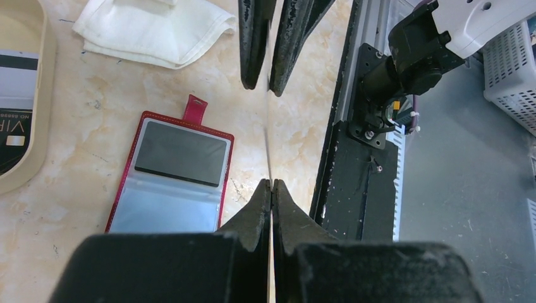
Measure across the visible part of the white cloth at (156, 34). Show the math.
Real size ≈ 15.2 cm
Edge pixels: (79, 34), (220, 34)
Apparent size = 220 − 79 = 141 px
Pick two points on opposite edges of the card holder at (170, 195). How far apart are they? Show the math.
Real size ≈ 10.2 cm
Edge pixels: (127, 160), (227, 176)
Apparent size = √((227 − 127)² + (176 − 160)²) = 101 px
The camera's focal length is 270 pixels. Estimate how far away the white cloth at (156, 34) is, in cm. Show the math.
Depth = focal length × real size / apparent size = 270 × 15.2 / 141 = 29.1 cm
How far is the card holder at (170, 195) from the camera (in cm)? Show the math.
Depth = focal length × real size / apparent size = 270 × 10.2 / 101 = 27.3 cm
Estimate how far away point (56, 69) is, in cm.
27.2
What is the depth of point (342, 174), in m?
0.382
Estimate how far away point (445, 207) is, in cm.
44.6
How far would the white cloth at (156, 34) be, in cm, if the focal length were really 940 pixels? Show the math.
Depth = focal length × real size / apparent size = 940 × 15.2 / 141 = 101.3 cm
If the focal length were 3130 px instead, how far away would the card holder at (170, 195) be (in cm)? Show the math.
Depth = focal length × real size / apparent size = 3130 × 10.2 / 101 = 316.1 cm
